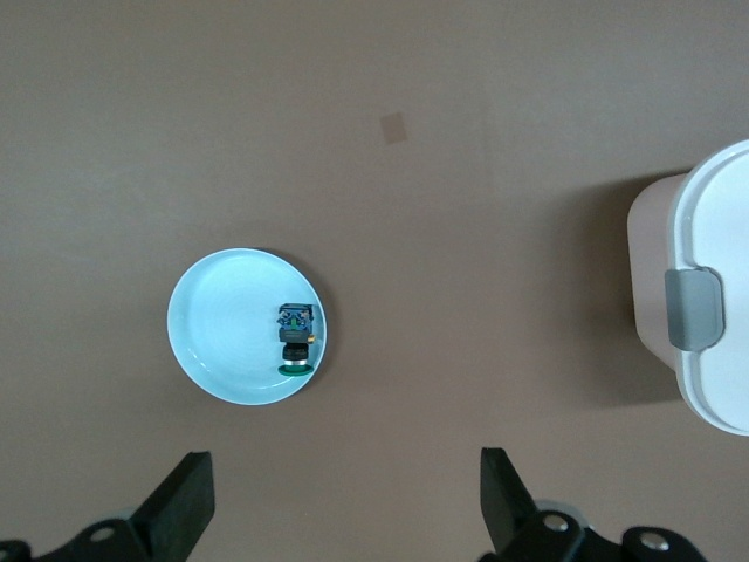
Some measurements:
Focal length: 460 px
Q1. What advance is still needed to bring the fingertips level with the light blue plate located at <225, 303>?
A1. About 36.3 centimeters.

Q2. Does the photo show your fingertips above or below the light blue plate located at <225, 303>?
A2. The fingertips appear below the light blue plate located at <225, 303> in the photo.

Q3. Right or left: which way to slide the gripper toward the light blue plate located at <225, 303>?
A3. For the light blue plate located at <225, 303>, it's left.

